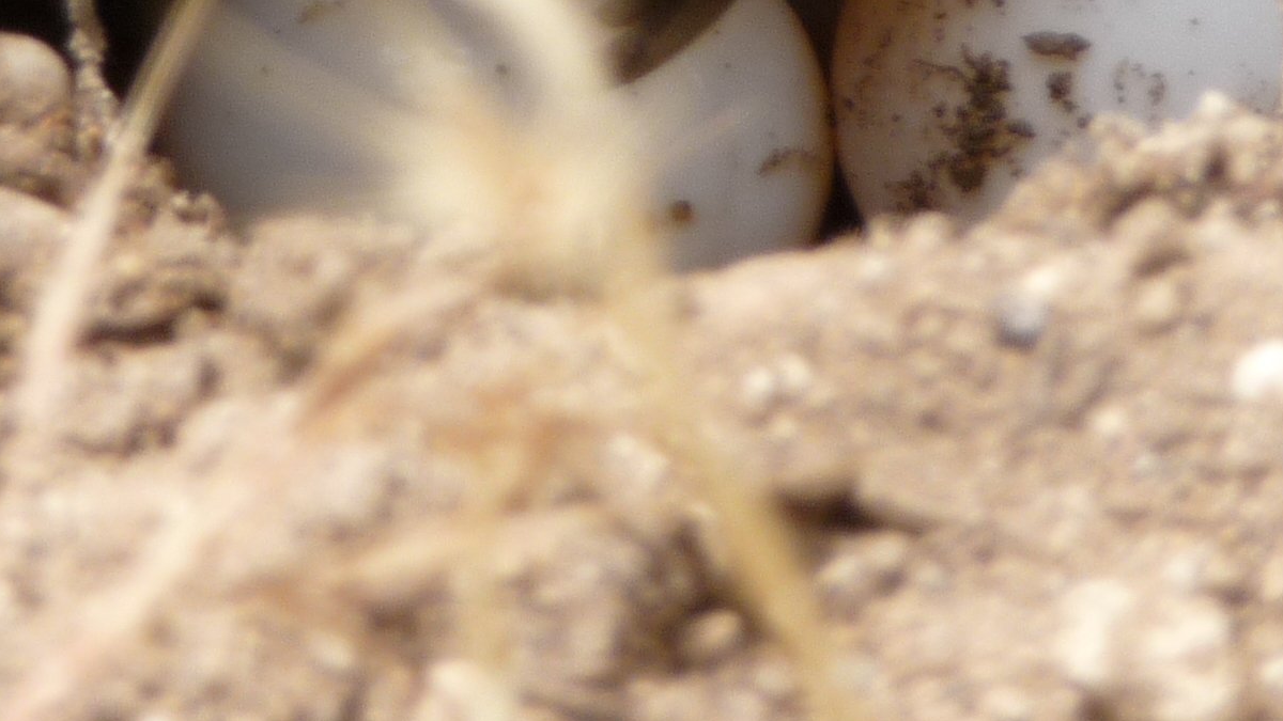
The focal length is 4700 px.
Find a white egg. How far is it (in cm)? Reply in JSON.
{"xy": [403, 55], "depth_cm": 24.1}
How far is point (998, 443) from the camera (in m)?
0.198
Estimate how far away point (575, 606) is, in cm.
18.6
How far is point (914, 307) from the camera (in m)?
0.203
